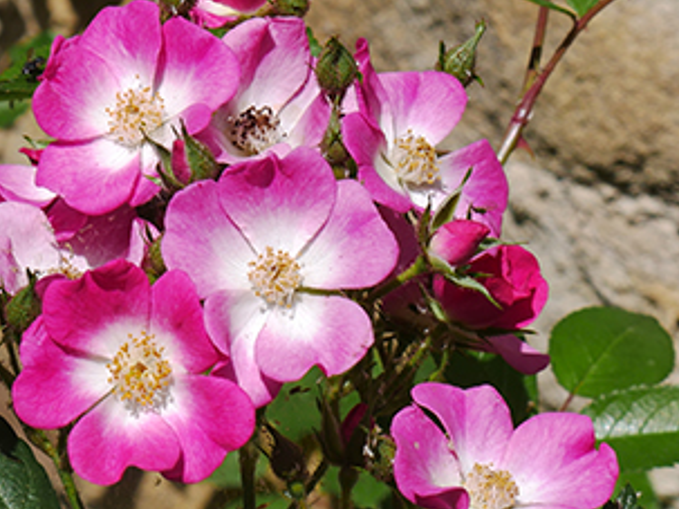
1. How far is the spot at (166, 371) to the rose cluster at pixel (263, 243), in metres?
Roughly 0.032 metres.
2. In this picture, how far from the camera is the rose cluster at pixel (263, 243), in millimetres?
The camera is 313 millimetres from the rose cluster at pixel (263, 243).
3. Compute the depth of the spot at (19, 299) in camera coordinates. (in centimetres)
The spot at (19, 299) sits about 32.8 centimetres away.
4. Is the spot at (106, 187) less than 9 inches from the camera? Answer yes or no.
no
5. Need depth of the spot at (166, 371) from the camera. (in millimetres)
I'd estimate 317 millimetres.
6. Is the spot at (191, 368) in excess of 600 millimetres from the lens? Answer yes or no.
no
